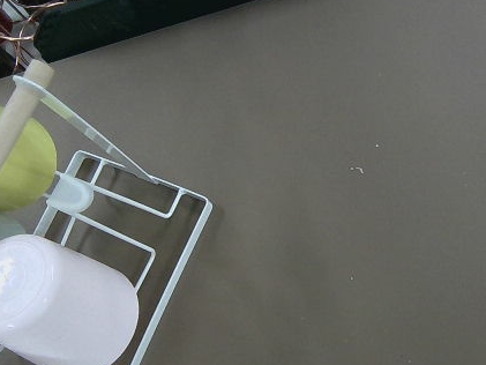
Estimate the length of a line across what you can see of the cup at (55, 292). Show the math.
Real size ≈ 6.5 cm
Edge pixels: (25, 358), (74, 252)
Size in pixels = √((74 − 25)² + (358 − 252)²) = 117 px
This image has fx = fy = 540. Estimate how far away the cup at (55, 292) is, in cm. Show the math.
Distance = focal length × real size / size in pixels = 540 × 6.5 / 117 = 30.0 cm
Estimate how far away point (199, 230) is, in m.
0.450
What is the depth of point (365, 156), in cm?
45.5
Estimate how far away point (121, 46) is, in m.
0.512
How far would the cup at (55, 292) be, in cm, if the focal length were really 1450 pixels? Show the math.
Distance = focal length × real size / size in pixels = 1450 × 6.5 / 117 = 80.6 cm
